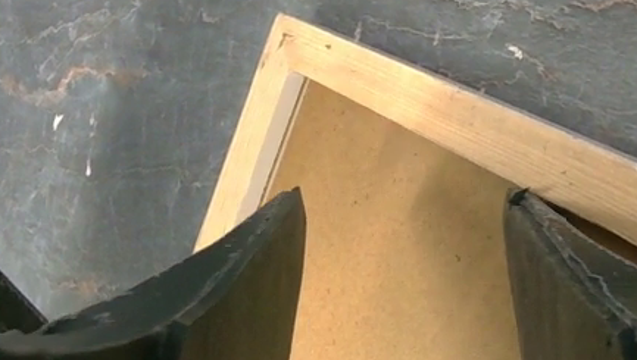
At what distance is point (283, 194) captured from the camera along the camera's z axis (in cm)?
14.2

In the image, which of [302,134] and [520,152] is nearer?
[520,152]

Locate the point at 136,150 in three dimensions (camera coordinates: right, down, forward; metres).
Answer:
(-0.080, -0.014, 0.299)

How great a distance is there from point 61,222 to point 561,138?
0.909 ft

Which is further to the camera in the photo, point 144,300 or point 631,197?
point 631,197

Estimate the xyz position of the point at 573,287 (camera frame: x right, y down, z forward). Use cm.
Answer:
(3.6, 1.5, 8.7)

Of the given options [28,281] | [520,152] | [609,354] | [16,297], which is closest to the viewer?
[609,354]

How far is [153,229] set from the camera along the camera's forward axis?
283mm

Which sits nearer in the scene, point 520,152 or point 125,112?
point 520,152

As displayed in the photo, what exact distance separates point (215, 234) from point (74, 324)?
0.137m

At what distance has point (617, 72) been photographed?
144 millimetres

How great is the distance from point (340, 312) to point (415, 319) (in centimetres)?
2.7

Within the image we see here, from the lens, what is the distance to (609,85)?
0.145m

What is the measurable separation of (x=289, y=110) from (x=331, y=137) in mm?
18

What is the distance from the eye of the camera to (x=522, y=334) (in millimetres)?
126

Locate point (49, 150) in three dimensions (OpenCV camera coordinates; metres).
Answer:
(-0.141, -0.017, 0.362)

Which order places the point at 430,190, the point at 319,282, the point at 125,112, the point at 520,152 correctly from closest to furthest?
the point at 520,152 → the point at 430,190 → the point at 319,282 → the point at 125,112

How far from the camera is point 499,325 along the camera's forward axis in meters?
0.155

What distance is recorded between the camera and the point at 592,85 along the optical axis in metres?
0.148

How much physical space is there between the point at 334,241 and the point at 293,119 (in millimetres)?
42

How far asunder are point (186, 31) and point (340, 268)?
0.454ft

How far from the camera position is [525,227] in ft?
0.400

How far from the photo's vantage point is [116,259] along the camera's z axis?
301mm
